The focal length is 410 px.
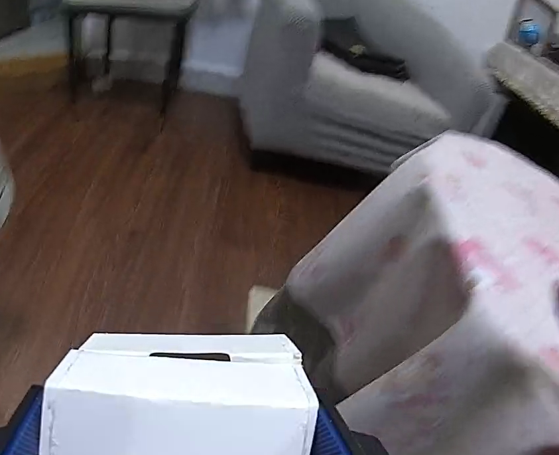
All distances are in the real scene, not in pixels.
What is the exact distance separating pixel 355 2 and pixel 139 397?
1600mm

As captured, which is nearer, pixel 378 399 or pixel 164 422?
pixel 164 422

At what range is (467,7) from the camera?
1443 mm

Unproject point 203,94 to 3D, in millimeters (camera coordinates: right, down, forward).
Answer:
(-290, -553, 1607)

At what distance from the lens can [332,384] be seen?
371 mm

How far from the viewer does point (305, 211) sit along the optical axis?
3.789 feet

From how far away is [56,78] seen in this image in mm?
1378

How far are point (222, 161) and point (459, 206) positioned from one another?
1020 mm

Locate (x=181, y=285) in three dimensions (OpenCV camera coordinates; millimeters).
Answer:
(-201, 118, 817)

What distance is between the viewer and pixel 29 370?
0.56 m

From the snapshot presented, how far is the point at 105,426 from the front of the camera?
86 millimetres

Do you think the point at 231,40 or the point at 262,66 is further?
the point at 231,40

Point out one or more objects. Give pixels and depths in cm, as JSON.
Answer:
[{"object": "torn white cardboard box", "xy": [174, 418], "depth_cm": 9.1}]

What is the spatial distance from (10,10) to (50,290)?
222.5cm

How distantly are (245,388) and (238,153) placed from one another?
1.23m

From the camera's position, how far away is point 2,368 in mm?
544

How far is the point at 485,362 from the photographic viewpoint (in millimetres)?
193

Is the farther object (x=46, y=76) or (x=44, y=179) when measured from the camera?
(x=46, y=76)
